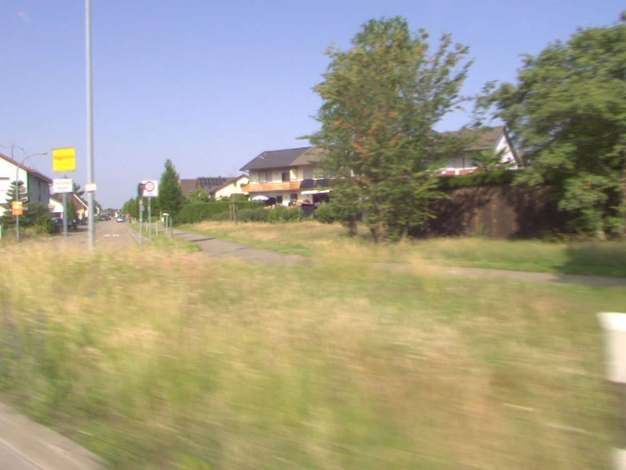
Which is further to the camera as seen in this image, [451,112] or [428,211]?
[428,211]

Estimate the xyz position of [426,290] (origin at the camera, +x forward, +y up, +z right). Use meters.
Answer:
(7.56, -0.80, 1.71)

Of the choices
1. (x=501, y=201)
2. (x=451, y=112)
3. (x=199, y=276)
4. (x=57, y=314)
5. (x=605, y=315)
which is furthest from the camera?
(x=501, y=201)

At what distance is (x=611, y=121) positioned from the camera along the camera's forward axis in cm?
1458

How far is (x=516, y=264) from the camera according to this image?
13102mm

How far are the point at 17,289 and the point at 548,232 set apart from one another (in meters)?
18.5

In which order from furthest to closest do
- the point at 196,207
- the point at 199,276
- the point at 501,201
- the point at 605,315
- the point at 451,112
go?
1. the point at 196,207
2. the point at 501,201
3. the point at 451,112
4. the point at 199,276
5. the point at 605,315

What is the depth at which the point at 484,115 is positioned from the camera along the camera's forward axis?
1823cm

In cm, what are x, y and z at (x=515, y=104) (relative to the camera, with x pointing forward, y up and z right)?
(1799, 454, 738)

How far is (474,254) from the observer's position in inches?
584

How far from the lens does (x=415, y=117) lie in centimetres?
1860

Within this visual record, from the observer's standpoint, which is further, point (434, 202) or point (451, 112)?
point (434, 202)

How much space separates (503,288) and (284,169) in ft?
187

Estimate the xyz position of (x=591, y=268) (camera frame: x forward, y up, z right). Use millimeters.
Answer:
(11612, -757, 6484)

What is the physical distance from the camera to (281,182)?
63.8 metres

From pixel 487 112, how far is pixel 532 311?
13708 mm

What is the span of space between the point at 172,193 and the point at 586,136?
21.7 m

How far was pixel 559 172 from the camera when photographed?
16.8m

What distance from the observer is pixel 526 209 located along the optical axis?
2059 centimetres

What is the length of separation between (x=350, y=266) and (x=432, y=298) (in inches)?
107

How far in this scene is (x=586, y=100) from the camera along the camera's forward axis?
13.9 m

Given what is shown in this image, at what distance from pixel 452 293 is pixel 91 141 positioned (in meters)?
10.8
